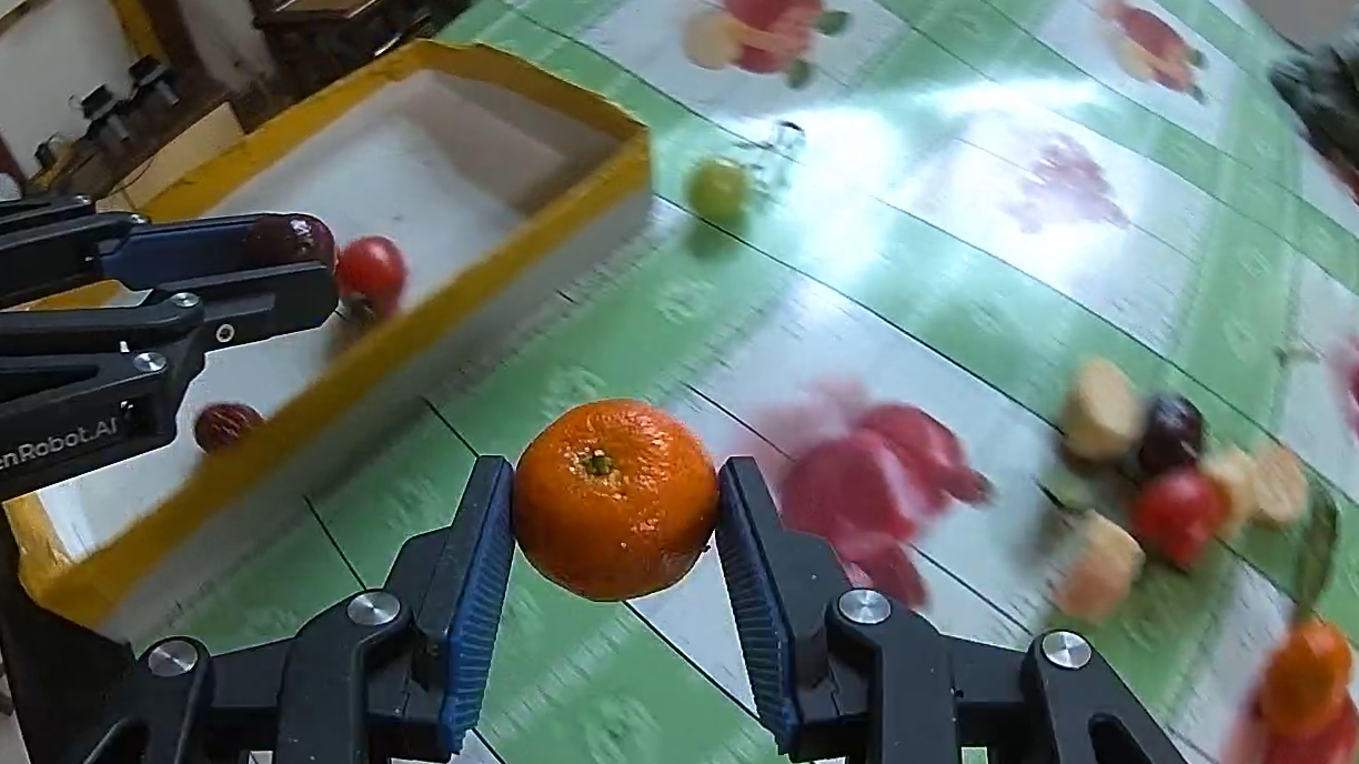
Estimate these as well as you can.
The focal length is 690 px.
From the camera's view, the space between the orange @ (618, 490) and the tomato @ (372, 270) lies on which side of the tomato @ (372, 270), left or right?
right
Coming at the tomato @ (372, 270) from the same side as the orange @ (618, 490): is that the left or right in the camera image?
right
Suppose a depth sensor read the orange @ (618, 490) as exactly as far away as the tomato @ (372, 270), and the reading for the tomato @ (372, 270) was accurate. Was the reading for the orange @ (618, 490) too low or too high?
too high
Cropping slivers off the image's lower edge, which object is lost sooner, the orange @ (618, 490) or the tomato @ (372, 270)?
the orange
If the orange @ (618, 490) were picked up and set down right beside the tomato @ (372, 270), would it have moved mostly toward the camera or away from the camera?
away from the camera
